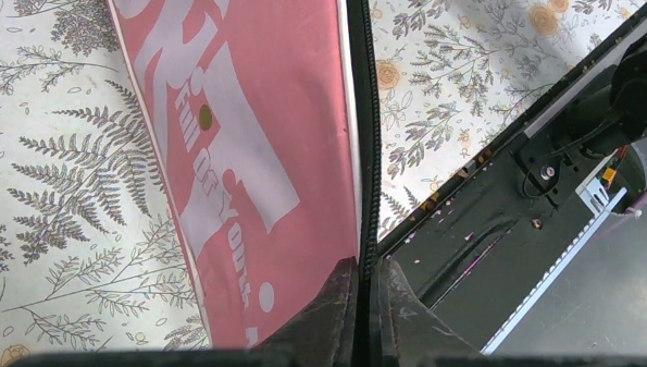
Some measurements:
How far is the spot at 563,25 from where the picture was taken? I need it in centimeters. 52.5 centimeters
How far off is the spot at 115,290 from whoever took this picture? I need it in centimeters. 34.4 centimeters
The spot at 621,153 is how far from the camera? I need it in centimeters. 49.3 centimeters
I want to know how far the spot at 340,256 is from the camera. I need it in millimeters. 146 millimeters
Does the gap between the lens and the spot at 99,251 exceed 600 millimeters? No
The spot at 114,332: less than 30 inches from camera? Yes
